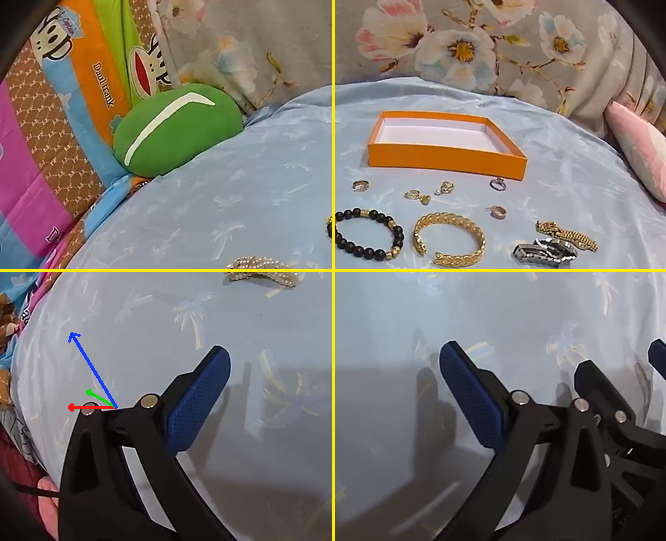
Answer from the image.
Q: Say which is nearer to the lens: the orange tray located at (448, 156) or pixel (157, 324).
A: pixel (157, 324)
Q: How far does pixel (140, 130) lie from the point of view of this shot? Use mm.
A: 419
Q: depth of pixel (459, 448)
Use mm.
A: 88
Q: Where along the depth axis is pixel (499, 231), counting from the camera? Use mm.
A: 188
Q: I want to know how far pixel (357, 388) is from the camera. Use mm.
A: 122
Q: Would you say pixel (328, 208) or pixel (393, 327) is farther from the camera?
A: pixel (328, 208)
